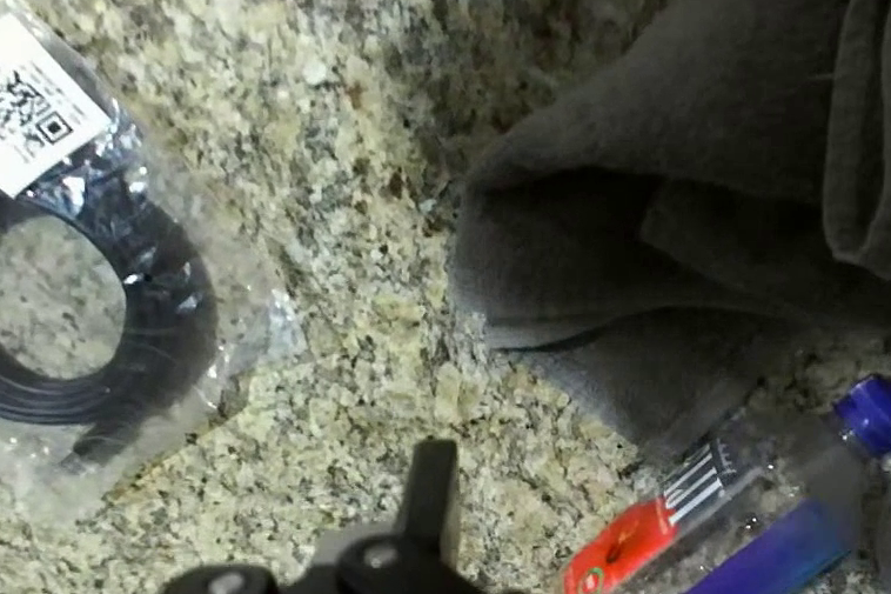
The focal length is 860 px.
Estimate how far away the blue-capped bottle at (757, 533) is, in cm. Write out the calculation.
Actual size: about 7.5 cm
Edges: (694, 449), (800, 589)
Size in the image = sqrt((800 - 694)^2 + (589 - 449)^2) = 176 px
Depth = focal length * actual size / size in the image = 860 * 7.5 / 176 = 36.6 cm
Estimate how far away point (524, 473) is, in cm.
42.6
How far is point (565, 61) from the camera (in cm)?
34.3
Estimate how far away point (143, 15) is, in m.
0.342
